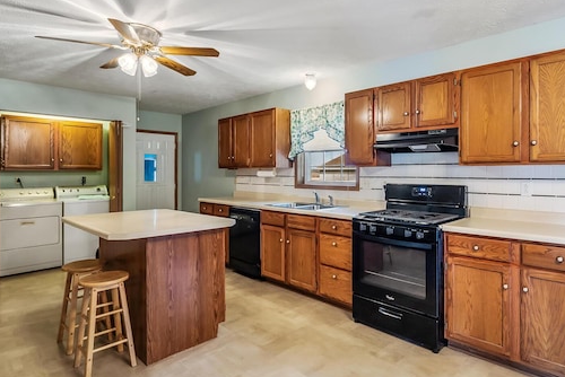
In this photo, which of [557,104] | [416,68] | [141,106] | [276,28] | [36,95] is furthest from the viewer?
[141,106]

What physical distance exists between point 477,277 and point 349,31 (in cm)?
200

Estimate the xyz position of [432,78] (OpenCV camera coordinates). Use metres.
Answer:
(1.24, -0.91, 2.78)

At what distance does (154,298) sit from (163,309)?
112mm

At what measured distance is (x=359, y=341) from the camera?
2631 mm

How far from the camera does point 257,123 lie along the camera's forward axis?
178 inches

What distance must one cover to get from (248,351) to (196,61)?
2578mm

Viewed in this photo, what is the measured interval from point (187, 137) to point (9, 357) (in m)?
4.40

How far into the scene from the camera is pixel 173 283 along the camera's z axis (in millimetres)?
2483

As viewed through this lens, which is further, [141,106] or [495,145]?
[141,106]

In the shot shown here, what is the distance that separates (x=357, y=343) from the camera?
2.60m

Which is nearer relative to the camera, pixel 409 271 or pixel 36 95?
pixel 409 271

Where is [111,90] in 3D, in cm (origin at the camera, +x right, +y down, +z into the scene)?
(-222, -129, 471)

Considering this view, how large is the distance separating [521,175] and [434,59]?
1235 millimetres

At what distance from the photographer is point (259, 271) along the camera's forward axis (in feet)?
13.1

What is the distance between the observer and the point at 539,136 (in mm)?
2232

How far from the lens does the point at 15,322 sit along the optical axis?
314cm

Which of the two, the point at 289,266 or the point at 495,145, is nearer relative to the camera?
the point at 495,145

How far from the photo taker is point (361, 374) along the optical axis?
2.22 m

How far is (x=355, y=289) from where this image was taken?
295 cm

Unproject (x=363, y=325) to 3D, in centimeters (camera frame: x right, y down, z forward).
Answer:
(67, 112, 289)

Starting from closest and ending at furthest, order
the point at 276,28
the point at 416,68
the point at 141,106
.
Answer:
1. the point at 276,28
2. the point at 416,68
3. the point at 141,106

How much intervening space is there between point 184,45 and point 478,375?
127 inches
